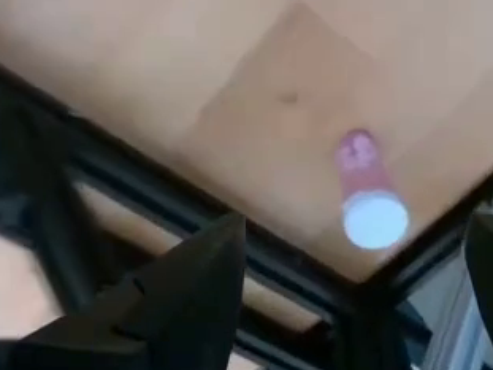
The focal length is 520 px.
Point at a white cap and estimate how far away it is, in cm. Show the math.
Location: (376, 215)
Opposite edges: (344, 219), (408, 219)
Apparent size = 408 − 344 = 64 px
Physical size ≈ 2.7 cm
Distance from the camera = focal length × physical size / apparent size = 520 × 2.7 / 64 = 21.9 cm
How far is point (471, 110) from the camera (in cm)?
26.6
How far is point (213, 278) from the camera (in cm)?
8.3
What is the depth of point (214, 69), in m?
0.248
